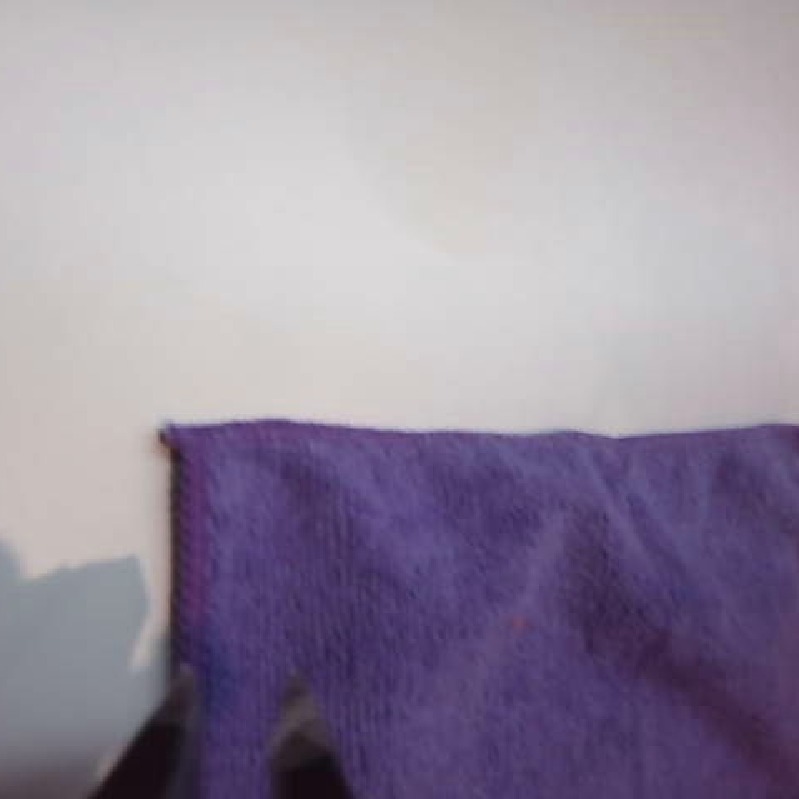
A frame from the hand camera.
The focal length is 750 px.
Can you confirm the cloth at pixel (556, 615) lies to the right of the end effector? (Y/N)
Y
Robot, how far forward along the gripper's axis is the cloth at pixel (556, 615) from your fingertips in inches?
3.3 inches
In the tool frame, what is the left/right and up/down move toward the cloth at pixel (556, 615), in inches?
right by 2.9 inches; down by 2.7 inches
